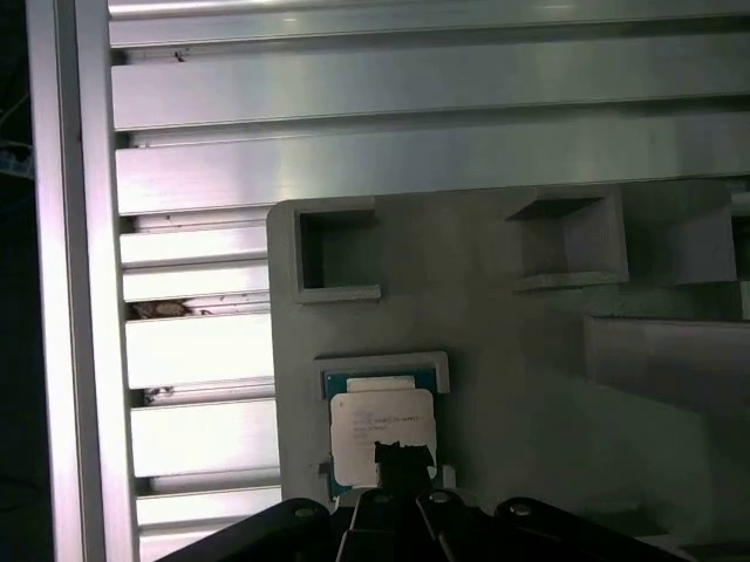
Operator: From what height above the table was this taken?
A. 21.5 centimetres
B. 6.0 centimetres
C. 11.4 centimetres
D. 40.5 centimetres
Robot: A
